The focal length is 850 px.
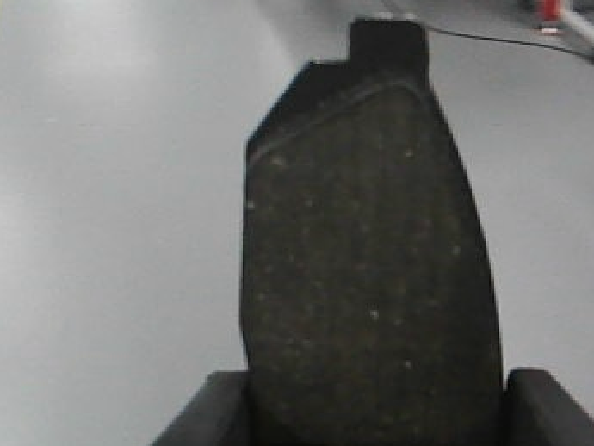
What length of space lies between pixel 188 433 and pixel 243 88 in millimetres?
2584

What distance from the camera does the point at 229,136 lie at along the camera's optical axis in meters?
2.387

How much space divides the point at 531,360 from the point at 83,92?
1715mm

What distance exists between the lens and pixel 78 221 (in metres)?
2.096

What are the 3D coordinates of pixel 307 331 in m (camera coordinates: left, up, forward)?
(-0.001, -0.015, 0.118)

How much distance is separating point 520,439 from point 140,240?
1.941m

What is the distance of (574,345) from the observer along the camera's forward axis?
158.3 cm

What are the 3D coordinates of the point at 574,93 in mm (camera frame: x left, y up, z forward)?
(-816, 381, 2450)

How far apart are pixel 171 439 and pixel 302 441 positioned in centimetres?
2.7

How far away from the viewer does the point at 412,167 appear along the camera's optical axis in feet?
0.385

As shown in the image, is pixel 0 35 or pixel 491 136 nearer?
pixel 491 136

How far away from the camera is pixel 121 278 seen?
1893 mm

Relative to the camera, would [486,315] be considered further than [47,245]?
No

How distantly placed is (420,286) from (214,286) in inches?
68.29

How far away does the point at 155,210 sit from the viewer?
210.2 centimetres

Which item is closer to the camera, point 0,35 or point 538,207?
point 538,207

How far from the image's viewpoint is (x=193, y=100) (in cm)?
260.3

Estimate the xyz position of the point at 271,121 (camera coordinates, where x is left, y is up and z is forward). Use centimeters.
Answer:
(0.4, 1.7, 14.1)

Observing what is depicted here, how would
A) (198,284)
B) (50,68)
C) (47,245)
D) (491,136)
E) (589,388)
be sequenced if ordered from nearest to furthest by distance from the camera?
(589,388) < (198,284) < (47,245) < (491,136) < (50,68)

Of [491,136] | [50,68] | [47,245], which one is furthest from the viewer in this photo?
[50,68]

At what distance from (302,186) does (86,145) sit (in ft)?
7.792

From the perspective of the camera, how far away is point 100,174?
89.53 inches

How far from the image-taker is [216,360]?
1.646m
